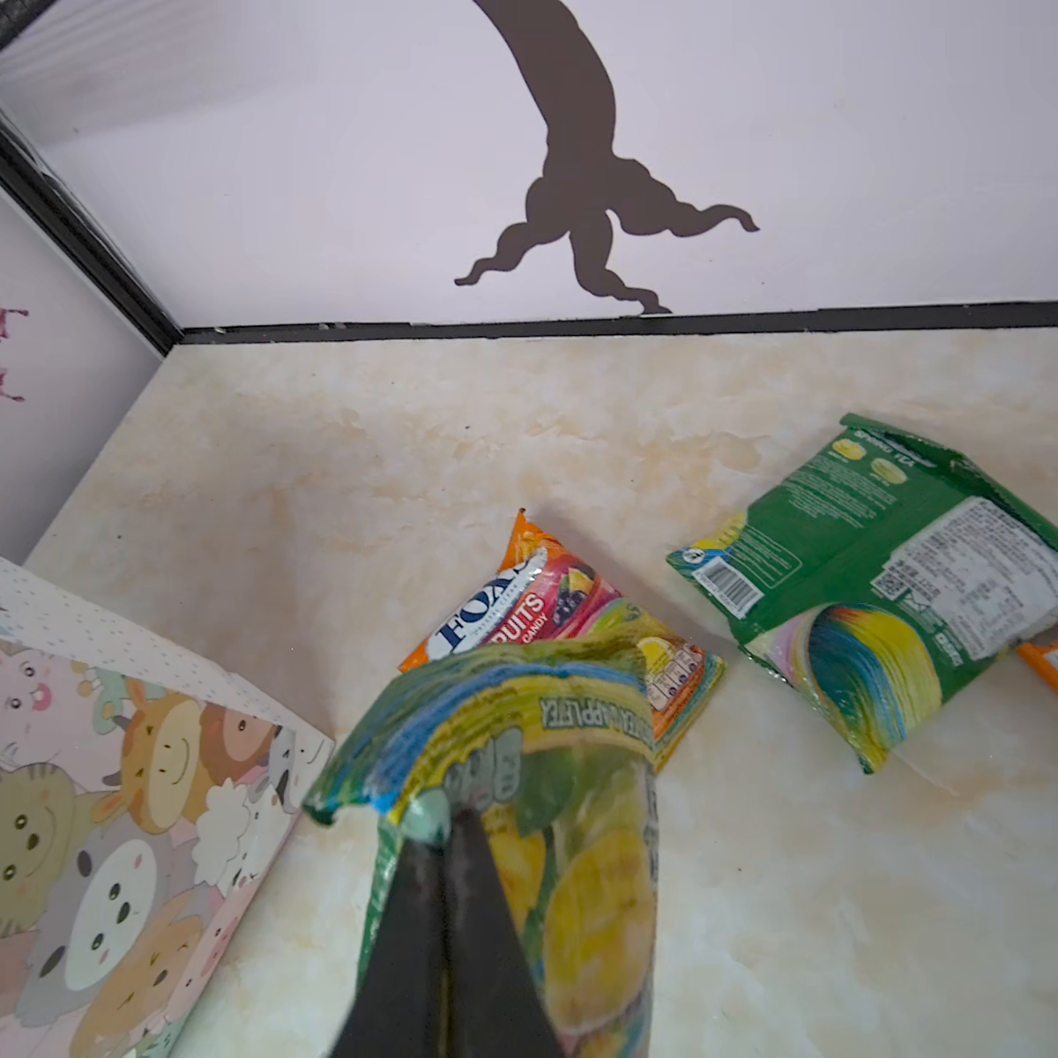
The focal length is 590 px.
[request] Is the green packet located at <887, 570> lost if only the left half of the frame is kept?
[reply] yes
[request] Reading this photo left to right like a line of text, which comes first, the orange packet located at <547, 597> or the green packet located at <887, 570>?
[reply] the orange packet
